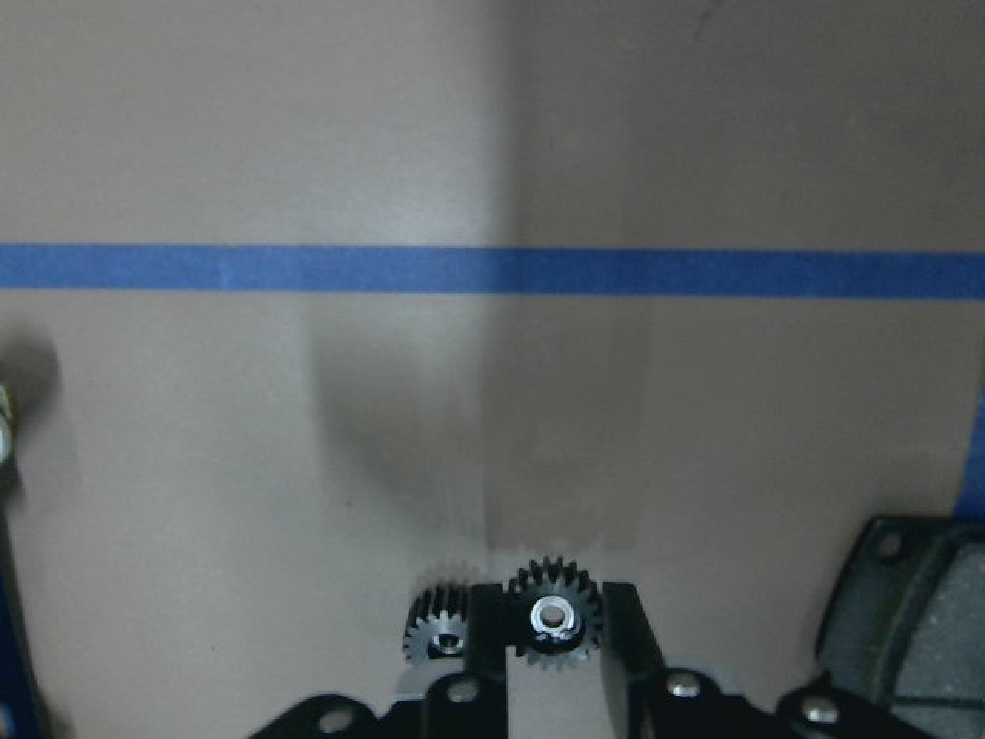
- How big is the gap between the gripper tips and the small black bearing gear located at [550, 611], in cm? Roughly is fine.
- Approx. 1 cm.
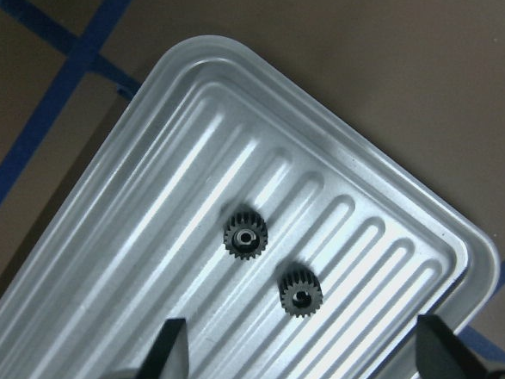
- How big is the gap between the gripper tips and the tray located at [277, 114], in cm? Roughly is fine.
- Approx. 9 cm.
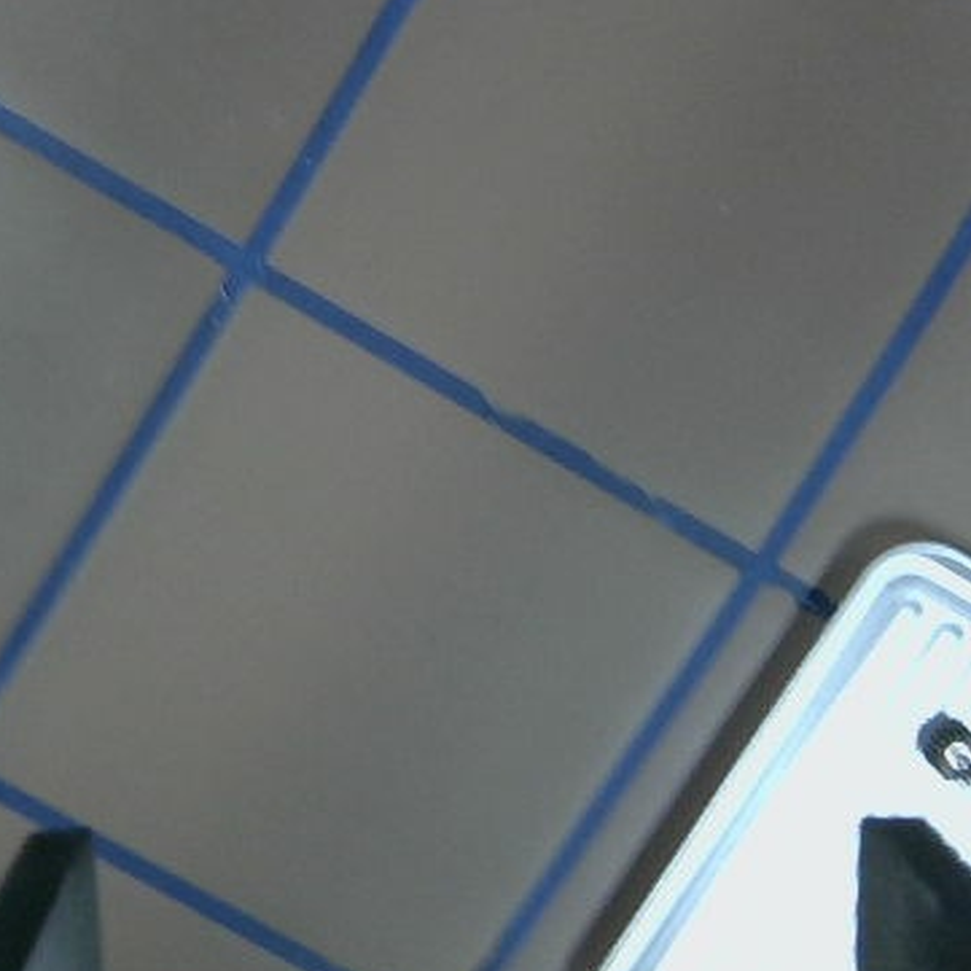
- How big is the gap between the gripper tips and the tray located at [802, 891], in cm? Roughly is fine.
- Approx. 41 cm.
